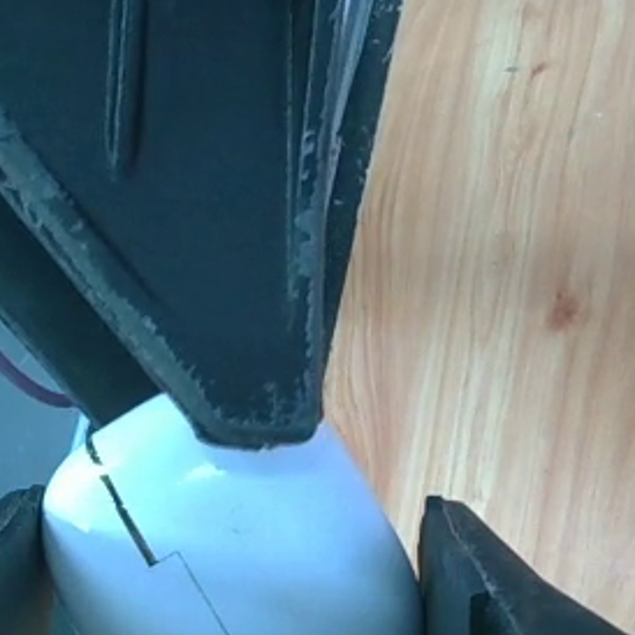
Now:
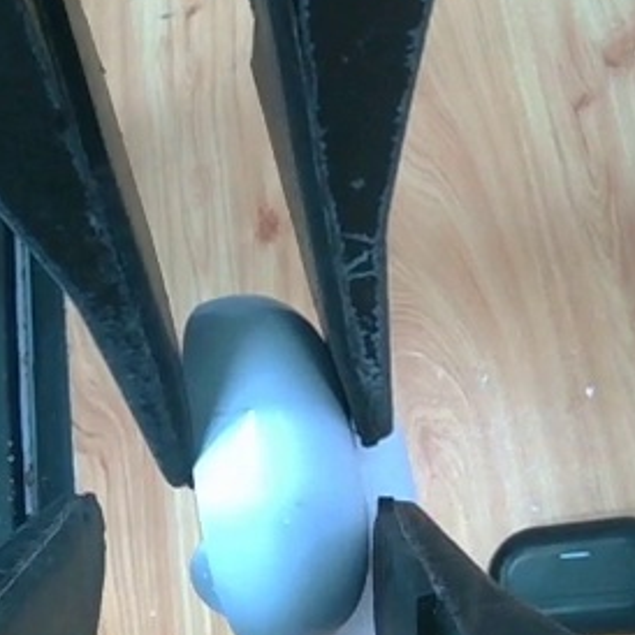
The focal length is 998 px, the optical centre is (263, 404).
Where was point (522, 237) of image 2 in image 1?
out of view
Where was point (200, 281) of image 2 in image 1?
[475, 353]
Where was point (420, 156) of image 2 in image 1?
out of view
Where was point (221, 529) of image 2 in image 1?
moved
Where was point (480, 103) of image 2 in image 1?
out of view
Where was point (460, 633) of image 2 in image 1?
on the gripper
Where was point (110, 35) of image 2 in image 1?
[447, 79]
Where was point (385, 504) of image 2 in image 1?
on the gripper
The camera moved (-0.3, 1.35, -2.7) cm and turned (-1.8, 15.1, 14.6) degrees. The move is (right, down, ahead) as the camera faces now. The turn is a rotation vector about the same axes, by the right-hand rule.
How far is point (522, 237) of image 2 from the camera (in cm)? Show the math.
Match in image 1: out of view, so can't triangulate
Estimated depth ≈ 39.1 cm
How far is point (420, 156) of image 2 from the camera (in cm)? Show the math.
Match in image 1: out of view, so can't triangulate
Estimated depth ≈ 42.0 cm
